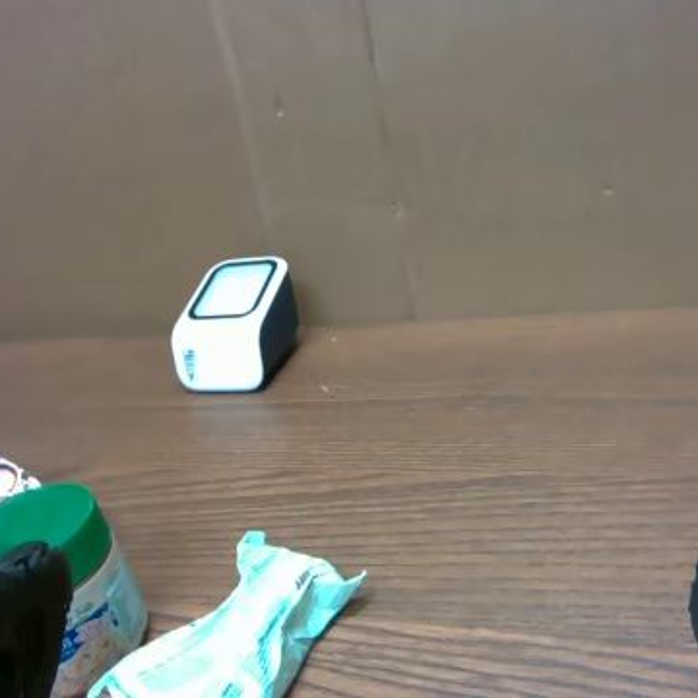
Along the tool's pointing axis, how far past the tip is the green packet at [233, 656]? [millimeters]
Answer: 122 mm
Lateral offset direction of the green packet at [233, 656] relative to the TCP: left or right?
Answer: left
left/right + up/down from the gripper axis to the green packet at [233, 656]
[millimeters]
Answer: 72 mm to the left and 168 mm down
